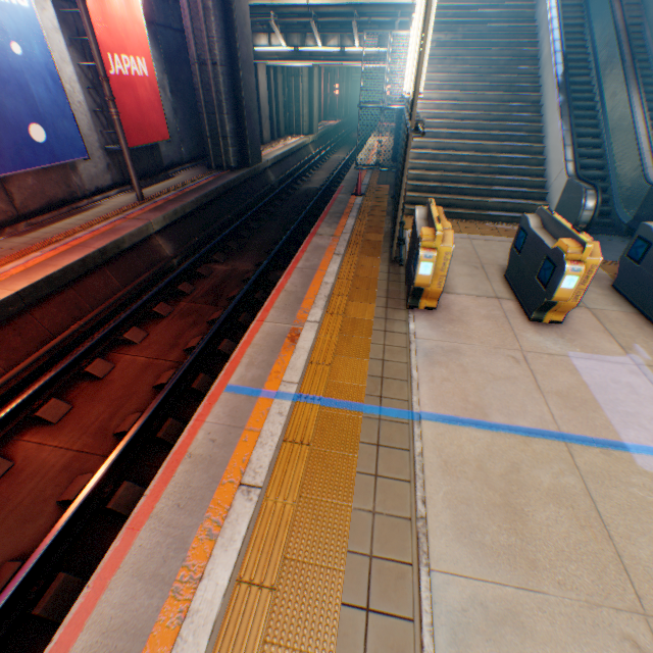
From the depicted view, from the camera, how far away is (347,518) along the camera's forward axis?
287 cm

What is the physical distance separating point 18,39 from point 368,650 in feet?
40.1

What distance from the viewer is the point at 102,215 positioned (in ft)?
30.7

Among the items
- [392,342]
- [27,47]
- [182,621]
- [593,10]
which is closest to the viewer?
[182,621]

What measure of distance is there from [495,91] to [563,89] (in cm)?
205

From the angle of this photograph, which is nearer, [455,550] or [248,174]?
[455,550]

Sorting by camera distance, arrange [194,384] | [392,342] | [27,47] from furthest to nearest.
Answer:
[27,47] → [194,384] → [392,342]

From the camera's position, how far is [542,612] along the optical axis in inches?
92.7

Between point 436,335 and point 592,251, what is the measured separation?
7.86 ft

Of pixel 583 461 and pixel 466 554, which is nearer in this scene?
pixel 466 554

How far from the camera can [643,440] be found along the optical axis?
355 cm

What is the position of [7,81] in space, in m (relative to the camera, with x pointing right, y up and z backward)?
(-6.97, 5.36, -7.14)

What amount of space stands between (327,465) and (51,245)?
27.5ft

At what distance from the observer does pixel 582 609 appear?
2.37 meters

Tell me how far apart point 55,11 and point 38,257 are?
6.99 metres

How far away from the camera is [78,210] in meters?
9.67

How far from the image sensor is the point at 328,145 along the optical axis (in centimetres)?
3066

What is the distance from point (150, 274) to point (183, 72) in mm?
10860

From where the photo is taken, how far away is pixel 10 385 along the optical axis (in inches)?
223

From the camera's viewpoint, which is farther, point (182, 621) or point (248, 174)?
point (248, 174)

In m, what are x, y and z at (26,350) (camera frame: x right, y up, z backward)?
(-5.50, -0.44, -5.98)

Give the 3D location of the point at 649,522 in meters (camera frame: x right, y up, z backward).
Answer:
(2.83, -1.72, -2.87)

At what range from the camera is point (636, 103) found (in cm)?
939
